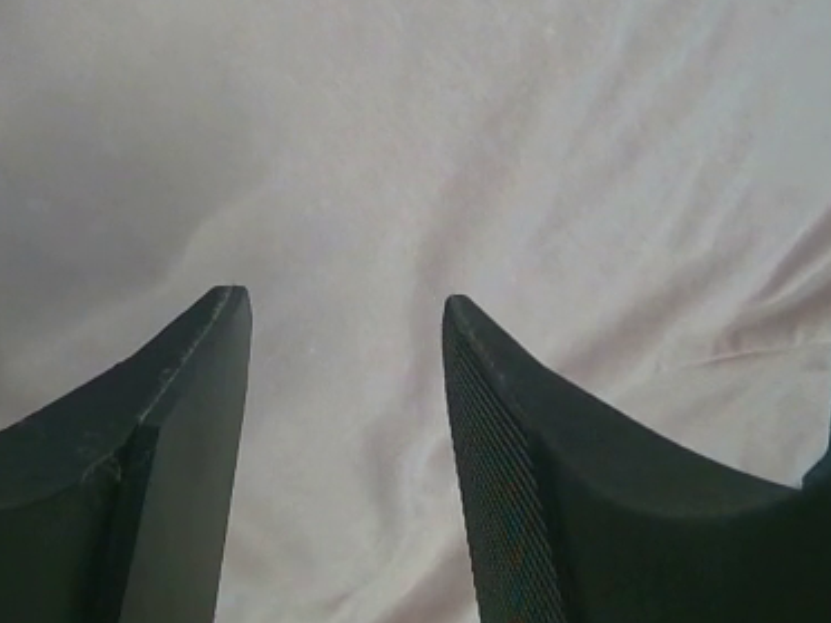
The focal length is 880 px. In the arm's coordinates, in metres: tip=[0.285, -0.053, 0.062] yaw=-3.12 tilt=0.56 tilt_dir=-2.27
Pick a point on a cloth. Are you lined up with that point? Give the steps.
Cloth: pixel (619, 1)
Where the gripper would land: (254, 191)
Offset right in the image ≈ 0.090 m
Offset up in the image ≈ 0.034 m
Image right, in the arm's axes = (cos(yaw), sin(yaw)) = (cos(-3.12), sin(-3.12)) = (-1.000, -0.022)
Image up, in the arm's axes = (-sin(yaw), cos(yaw)) = (0.022, -1.000)
Move = offset right × image right + offset up × image up = 0.090 × (-1.000, -0.022) + 0.034 × (0.022, -1.000) = (-0.089, -0.036) m
New position = tip + move = (0.285, -0.053) + (-0.089, -0.036) = (0.196, -0.089) m
Distance to move = √((-0.089)² + (-0.036)²) = 0.096 m
Lined up (within 0.02 m)? 0.096 ≥ 0.02, so no
